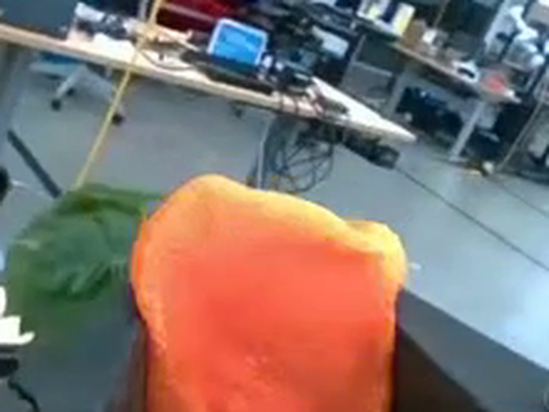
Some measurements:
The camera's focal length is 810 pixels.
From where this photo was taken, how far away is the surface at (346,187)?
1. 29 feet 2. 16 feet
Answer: 2.
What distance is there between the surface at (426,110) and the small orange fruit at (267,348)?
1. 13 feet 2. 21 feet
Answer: 2.
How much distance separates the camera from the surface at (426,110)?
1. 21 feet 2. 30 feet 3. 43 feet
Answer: 1.
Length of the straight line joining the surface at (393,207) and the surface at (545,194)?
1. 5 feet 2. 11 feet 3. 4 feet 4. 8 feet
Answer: 1.
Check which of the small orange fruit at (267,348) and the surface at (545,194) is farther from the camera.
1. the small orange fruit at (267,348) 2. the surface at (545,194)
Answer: 2.
